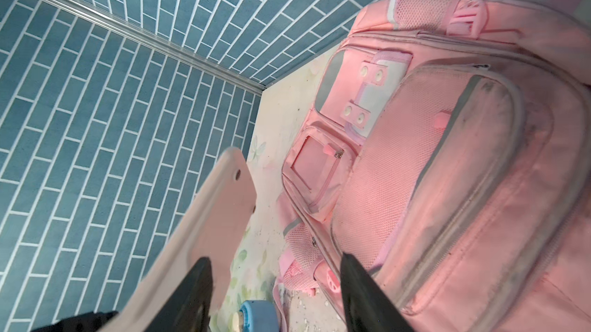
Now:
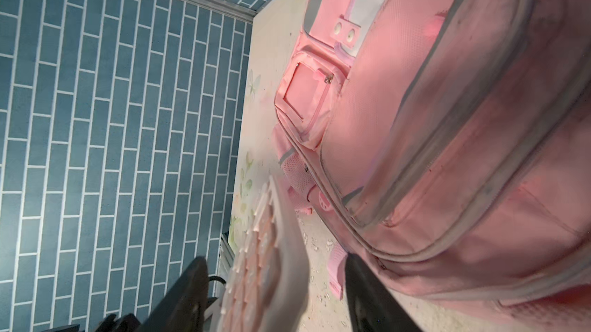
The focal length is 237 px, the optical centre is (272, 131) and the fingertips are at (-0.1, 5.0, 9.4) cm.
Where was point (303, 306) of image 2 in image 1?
out of view
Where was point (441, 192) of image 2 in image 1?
[465, 278]
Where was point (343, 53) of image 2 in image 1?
[354, 132]
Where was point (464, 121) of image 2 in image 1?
[481, 206]
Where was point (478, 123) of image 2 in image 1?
[493, 210]
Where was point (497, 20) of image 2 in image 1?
[498, 123]
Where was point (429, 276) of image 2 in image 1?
out of view
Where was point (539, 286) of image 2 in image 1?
out of view
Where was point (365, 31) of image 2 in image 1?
[376, 116]
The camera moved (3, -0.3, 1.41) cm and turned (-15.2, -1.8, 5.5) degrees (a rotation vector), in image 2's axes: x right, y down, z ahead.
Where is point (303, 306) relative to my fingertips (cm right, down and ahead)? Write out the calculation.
Match in image 1: out of view, so can't triangulate
Depth by eye ≈ 7.9 cm
Right of the camera ≈ 1.0 cm
Down from the camera ≈ 5.5 cm
Offset = (right, down, depth) − fingertips = (1.0, 5.5, 7.9) − (-0.1, 5.0, 9.4) = (1.1, 0.5, -1.5) cm
Between the fingers? yes
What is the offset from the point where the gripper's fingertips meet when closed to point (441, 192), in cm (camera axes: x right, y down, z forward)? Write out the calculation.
Match in image 1: (465, 278)
Lens distortion: small, but non-square pixels can throw off triangulation
Depth by eye ≈ 17.2 cm
Right of the camera ≈ 12.3 cm
Down from the camera ≈ 4.1 cm
Offset = (right, down, depth) − fingertips = (12.3, 4.1, 17.2) − (-0.1, 5.0, 9.4) = (12.4, -0.9, 7.8) cm
Between the fingers? no
